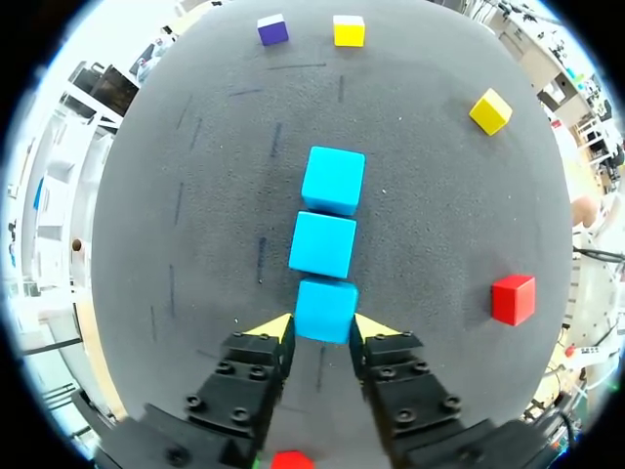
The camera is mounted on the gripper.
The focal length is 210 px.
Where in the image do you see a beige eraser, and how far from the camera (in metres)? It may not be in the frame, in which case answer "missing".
missing
Checking: how far is the table at (195, 195) from my camera right now? It may not be in the frame, in which case answer "missing".
I'd say 0.140 m.
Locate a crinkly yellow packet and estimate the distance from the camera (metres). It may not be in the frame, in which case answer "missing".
missing
